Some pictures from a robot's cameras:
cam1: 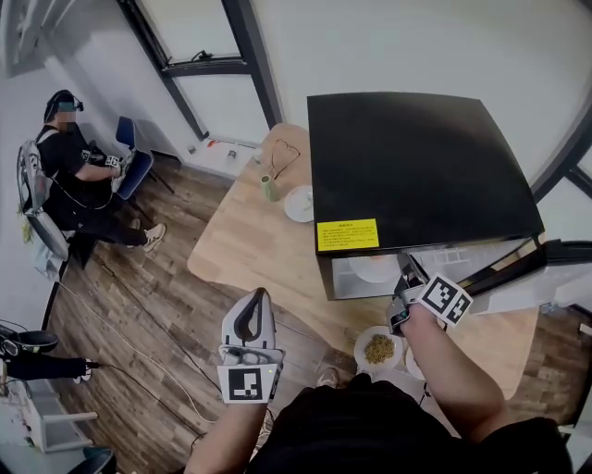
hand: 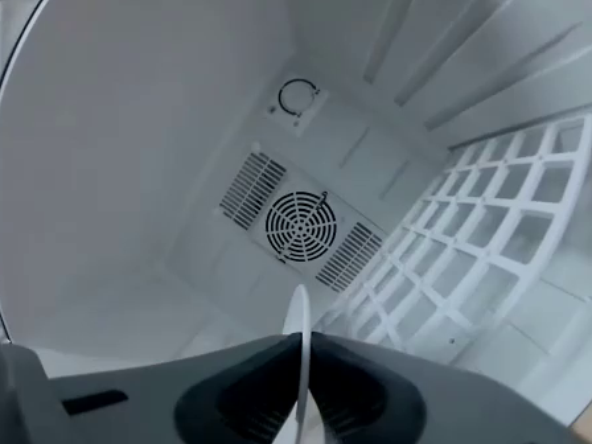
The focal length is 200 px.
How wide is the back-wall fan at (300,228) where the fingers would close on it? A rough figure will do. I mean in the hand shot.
About 8 centimeters
